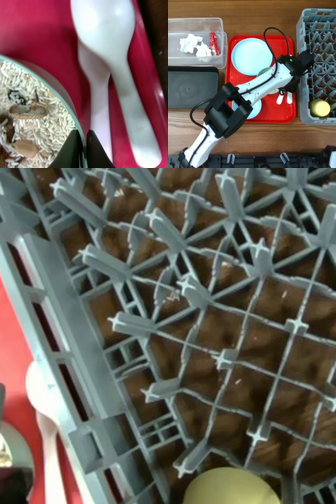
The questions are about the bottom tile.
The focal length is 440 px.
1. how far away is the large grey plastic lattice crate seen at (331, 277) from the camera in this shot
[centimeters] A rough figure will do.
34cm.
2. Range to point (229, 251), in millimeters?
364mm.
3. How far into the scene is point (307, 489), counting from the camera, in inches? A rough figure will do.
13in.
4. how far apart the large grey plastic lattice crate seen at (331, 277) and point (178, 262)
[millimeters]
124mm.
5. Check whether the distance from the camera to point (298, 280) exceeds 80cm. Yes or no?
No.
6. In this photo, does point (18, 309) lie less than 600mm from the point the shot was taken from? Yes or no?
Yes.
